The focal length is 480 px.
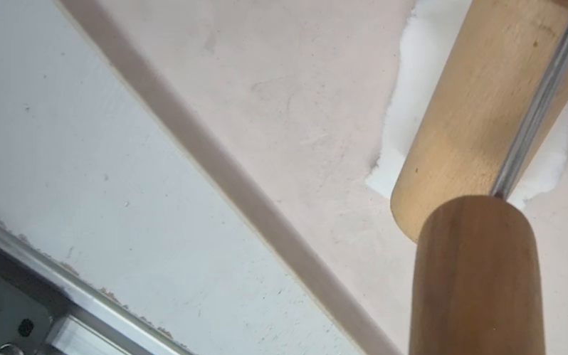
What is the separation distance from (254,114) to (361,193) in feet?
0.194

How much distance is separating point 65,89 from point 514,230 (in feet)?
0.744

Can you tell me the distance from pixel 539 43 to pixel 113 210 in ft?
0.728

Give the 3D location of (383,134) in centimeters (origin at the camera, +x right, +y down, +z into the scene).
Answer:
(4.5, -1.8, 21.1)

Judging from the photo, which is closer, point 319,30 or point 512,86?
point 512,86

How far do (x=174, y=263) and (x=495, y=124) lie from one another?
0.190 meters

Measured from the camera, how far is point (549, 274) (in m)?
0.208

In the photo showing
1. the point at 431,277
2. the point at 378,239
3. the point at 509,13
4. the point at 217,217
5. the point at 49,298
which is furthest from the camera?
the point at 49,298

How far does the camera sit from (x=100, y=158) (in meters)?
0.267

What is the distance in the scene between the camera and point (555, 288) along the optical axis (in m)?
0.209

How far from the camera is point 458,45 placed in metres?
0.138

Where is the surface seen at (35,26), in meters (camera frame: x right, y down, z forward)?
(-0.104, -0.064, 0.254)

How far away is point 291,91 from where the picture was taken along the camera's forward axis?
22.1 cm

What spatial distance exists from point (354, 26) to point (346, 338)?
146mm

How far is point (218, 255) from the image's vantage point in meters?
0.265

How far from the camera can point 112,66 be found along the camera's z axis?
241 millimetres

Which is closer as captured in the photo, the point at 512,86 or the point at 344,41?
the point at 512,86

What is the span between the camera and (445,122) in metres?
0.143

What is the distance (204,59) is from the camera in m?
0.230

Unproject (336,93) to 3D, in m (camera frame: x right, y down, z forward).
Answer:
(0.025, -0.035, 0.215)

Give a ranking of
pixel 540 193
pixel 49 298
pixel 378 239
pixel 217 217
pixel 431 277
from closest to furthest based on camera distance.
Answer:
pixel 431 277, pixel 540 193, pixel 378 239, pixel 217 217, pixel 49 298

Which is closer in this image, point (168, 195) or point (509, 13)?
point (509, 13)

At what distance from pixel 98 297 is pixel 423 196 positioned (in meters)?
0.203
